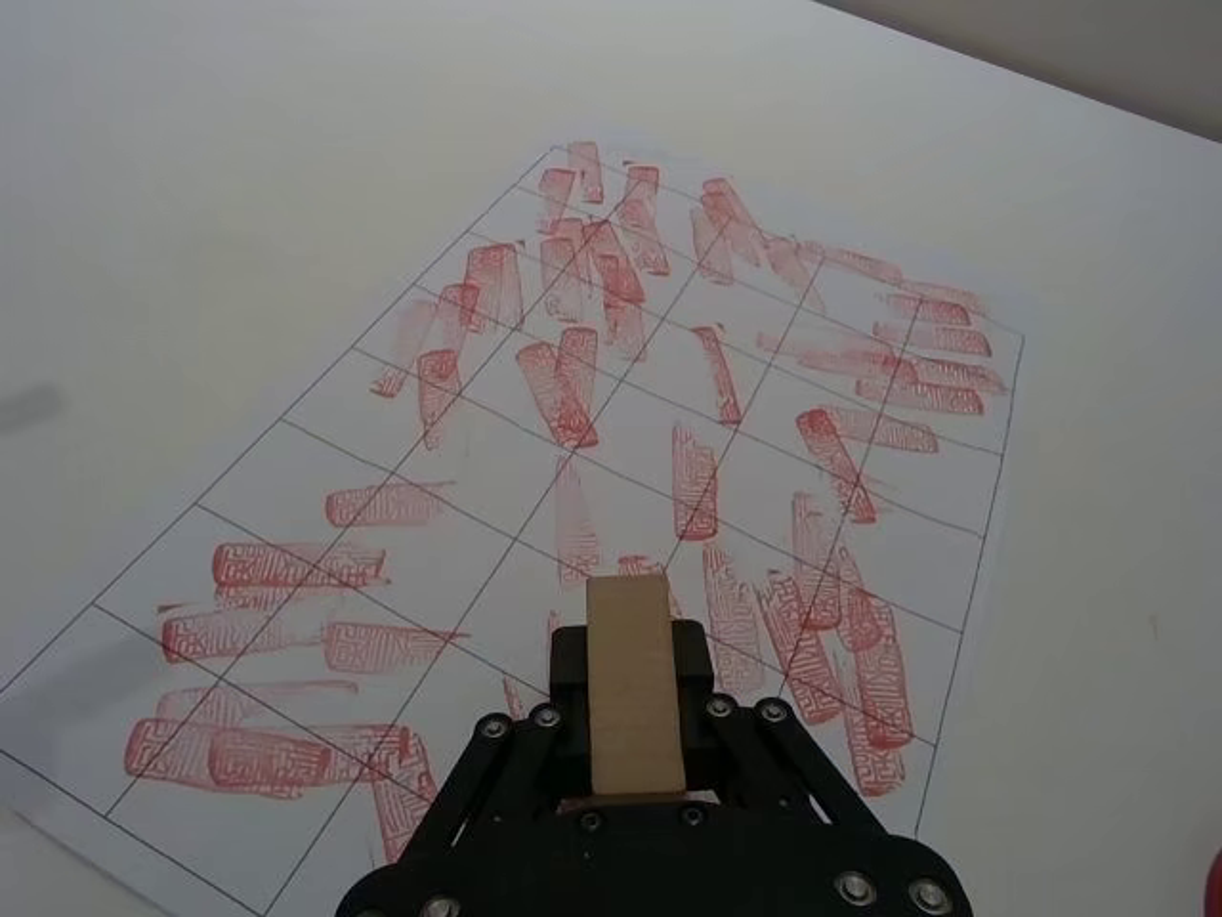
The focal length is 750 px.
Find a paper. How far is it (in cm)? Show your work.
Location: (655, 367)
Endpoints: (123, 574), (1002, 450)
Apparent size = sqrt((1002 - 123)**2 + (574 - 450)**2) = 888 px
Actual size ~ 24.0 cm
Depth = focal length * actual size / apparent size = 750 * 24.0 / 888 = 20.3 cm
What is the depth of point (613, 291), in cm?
23.6
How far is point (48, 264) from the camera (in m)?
0.224
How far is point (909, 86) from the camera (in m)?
0.320
